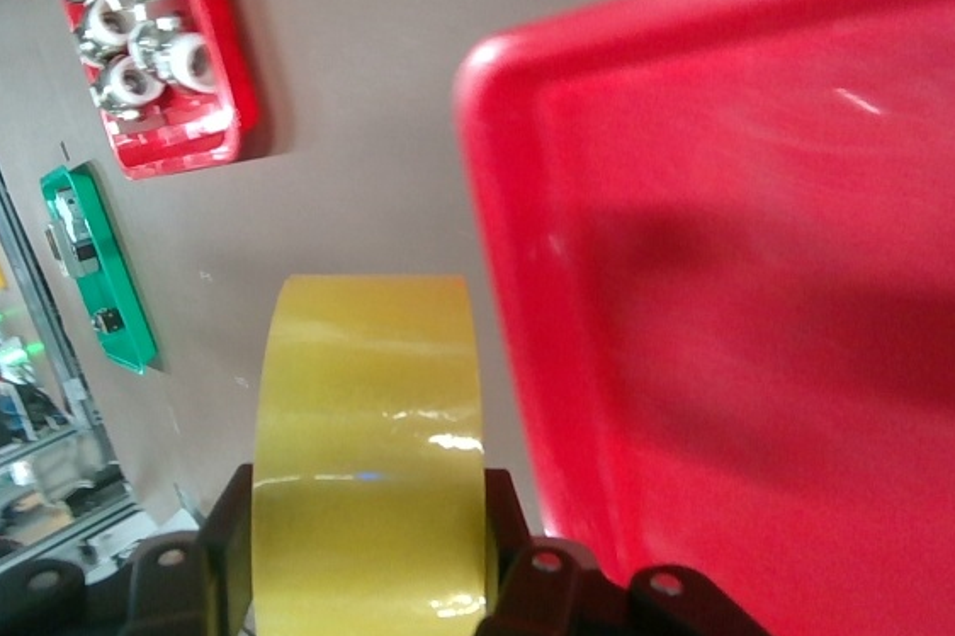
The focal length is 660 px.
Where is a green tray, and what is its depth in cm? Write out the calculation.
Position in the image: (84, 244)
Endpoints: (56, 170), (131, 369)
Size in pixels = sqrt((131 - 56)**2 + (369 - 170)**2) = 213 px
Real size ~ 33.6 cm
Distance from the camera = focal length * real size / size in pixels = 660 * 33.6 / 213 = 104.1 cm
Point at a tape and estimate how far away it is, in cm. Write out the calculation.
Position in the image: (367, 497)
Endpoints: (255, 472), (481, 472)
Size in pixels = 481 - 255 = 226 px
Real size ~ 4.7 cm
Distance from the camera = focal length * real size / size in pixels = 660 * 4.7 / 226 = 13.7 cm
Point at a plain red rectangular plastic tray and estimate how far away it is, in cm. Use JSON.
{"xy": [714, 157], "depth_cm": 24.0}
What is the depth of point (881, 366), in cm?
22.0
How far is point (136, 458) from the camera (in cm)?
148.9
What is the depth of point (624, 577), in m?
0.352
